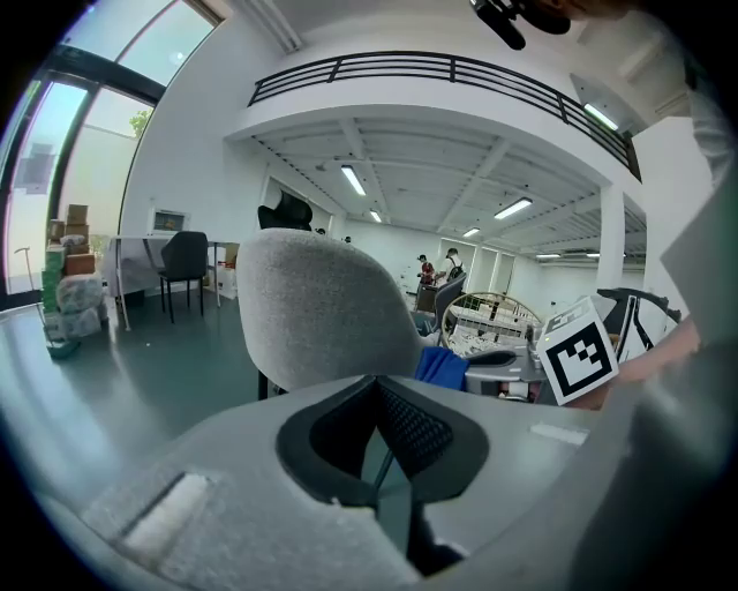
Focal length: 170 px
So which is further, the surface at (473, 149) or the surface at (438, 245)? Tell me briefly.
The surface at (438, 245) is further away.
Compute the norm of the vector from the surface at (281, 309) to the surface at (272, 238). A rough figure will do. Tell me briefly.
They're about 9 cm apart.
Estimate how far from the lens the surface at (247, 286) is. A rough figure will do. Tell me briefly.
I'd estimate 22 cm.
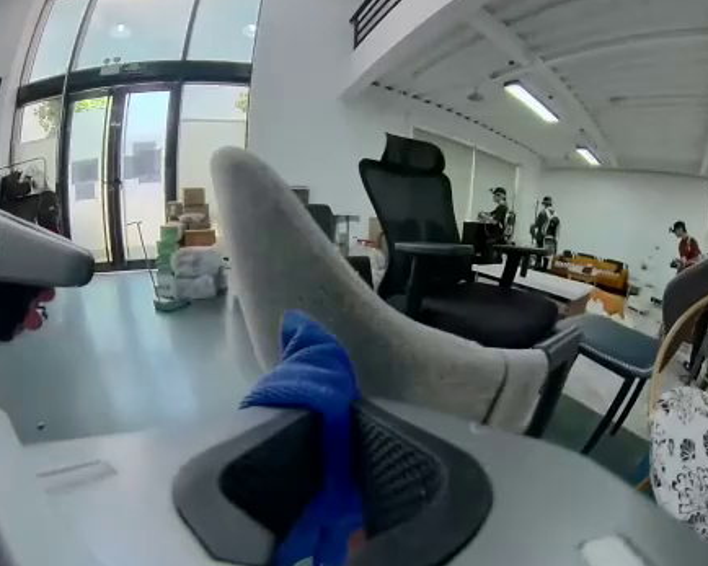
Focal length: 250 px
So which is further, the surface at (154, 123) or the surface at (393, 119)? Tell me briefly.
The surface at (393, 119) is further away.
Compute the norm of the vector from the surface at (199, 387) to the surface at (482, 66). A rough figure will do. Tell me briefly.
They're about 375 cm apart.
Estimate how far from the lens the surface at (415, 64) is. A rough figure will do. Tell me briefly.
I'd estimate 224 cm.
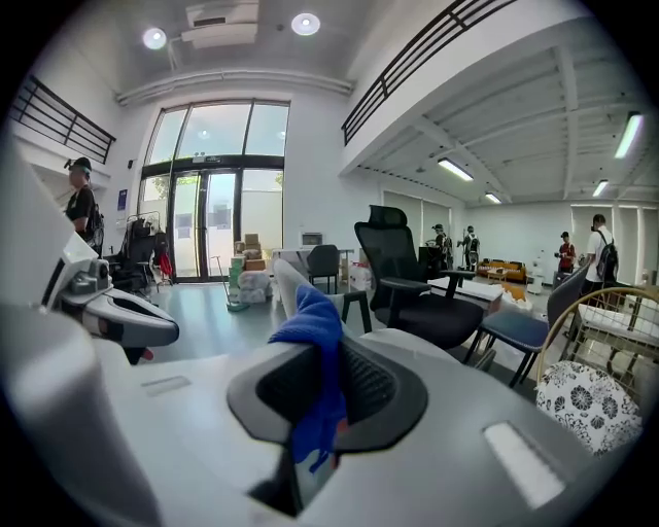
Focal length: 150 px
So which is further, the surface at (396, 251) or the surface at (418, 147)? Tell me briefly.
The surface at (418, 147) is further away.
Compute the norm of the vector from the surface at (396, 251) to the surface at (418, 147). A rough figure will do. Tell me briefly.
They're about 250 cm apart.
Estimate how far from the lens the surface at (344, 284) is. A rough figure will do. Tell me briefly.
I'd estimate 302 cm.
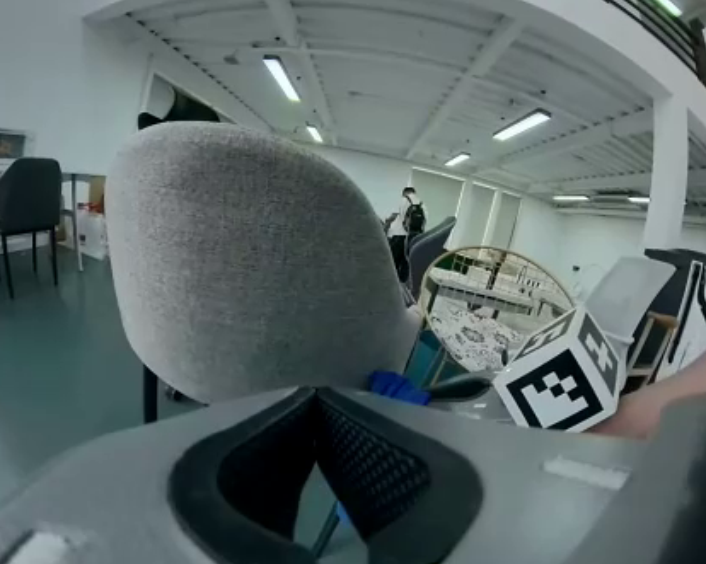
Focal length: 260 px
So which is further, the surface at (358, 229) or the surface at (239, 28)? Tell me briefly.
The surface at (239, 28) is further away.
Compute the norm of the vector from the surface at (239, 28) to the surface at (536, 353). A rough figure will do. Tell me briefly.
They're about 347 cm apart.
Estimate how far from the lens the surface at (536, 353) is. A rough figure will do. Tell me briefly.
I'd estimate 17 cm.
